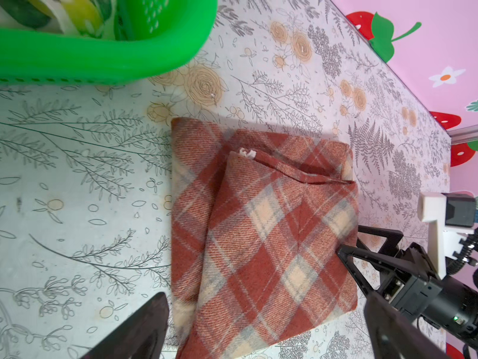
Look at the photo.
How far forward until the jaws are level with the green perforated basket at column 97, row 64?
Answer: 51 millimeters.
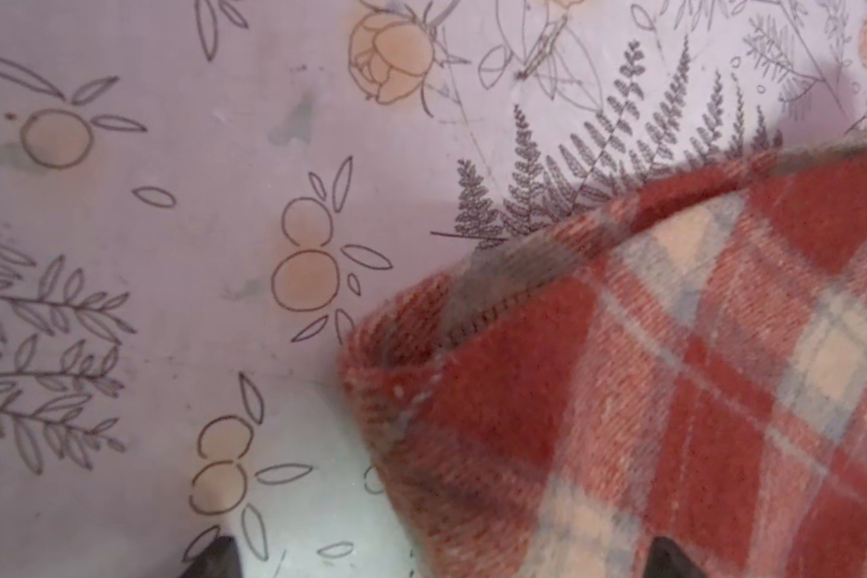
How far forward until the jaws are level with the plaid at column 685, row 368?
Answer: 56 millimeters.
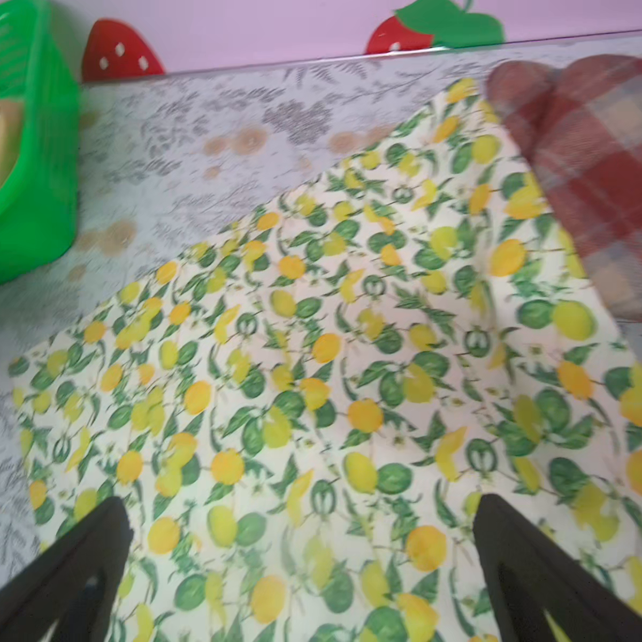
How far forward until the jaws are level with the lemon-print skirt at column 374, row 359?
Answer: 163 millimeters.
